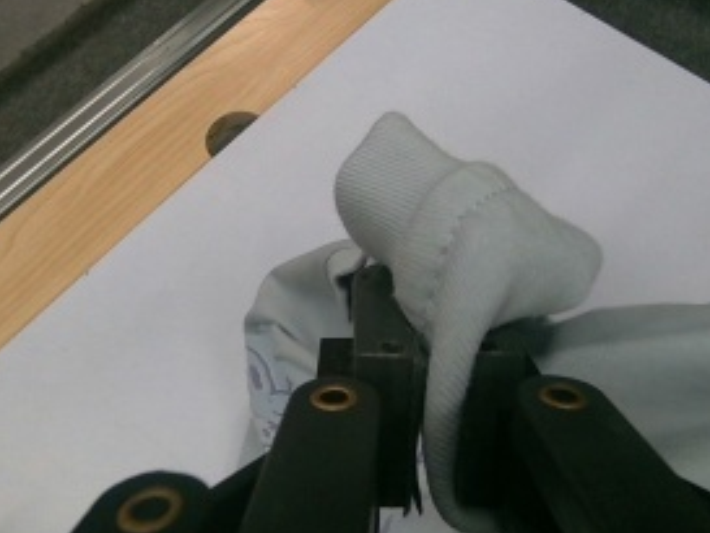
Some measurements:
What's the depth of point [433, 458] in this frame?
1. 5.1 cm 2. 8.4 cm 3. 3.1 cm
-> 2
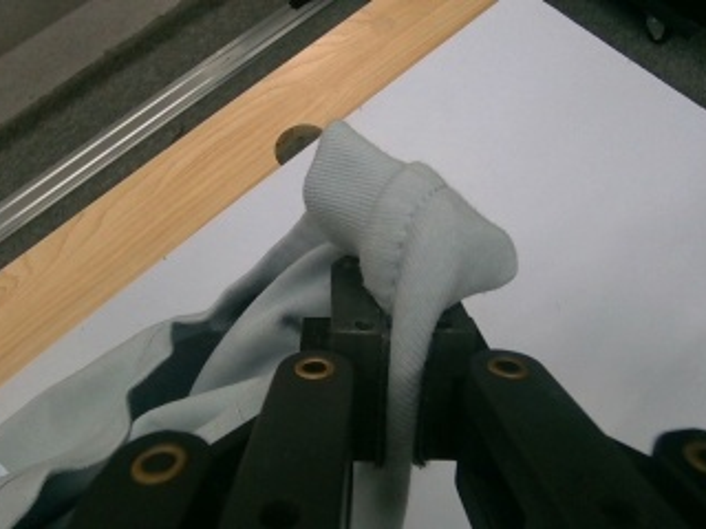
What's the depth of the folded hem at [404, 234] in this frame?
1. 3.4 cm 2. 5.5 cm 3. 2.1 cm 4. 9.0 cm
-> 4
